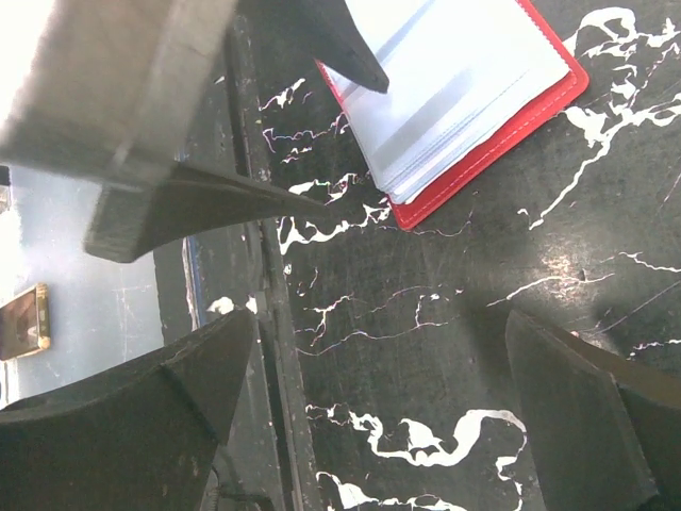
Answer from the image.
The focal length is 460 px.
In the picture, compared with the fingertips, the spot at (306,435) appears lower.
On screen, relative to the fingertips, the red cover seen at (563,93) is higher.
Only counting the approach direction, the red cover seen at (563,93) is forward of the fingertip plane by 3 in.
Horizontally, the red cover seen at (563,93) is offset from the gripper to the right.
